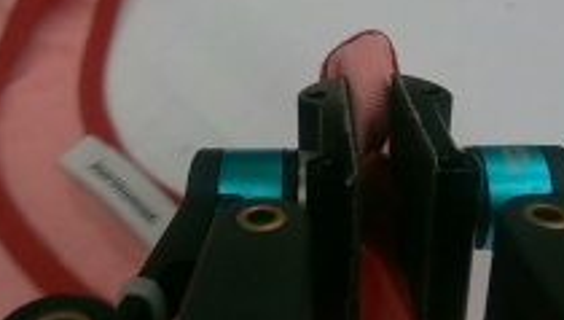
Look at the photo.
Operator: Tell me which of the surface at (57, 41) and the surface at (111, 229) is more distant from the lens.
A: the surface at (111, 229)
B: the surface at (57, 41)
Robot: B
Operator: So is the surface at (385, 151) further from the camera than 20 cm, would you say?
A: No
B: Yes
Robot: A
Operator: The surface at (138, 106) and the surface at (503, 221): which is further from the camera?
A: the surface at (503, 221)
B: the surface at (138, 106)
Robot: B
